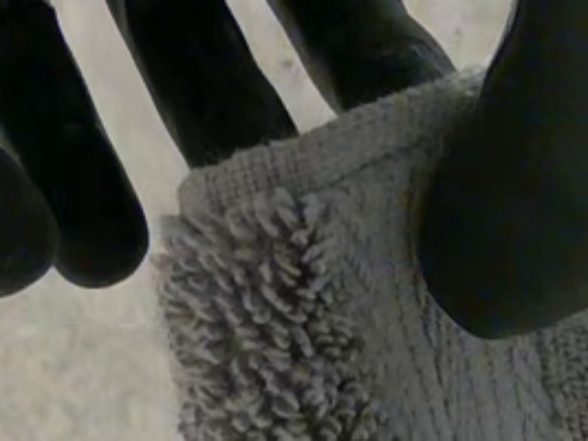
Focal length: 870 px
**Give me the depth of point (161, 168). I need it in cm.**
I'd say 72.7 cm.

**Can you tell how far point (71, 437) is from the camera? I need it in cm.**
Looks like 67.6 cm.

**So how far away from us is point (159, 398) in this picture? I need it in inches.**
Estimated at 27.7 in.

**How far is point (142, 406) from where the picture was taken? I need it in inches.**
Maybe 27.5 in.

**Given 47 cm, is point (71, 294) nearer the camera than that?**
nope

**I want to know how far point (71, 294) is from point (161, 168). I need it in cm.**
About 12.9 cm apart.

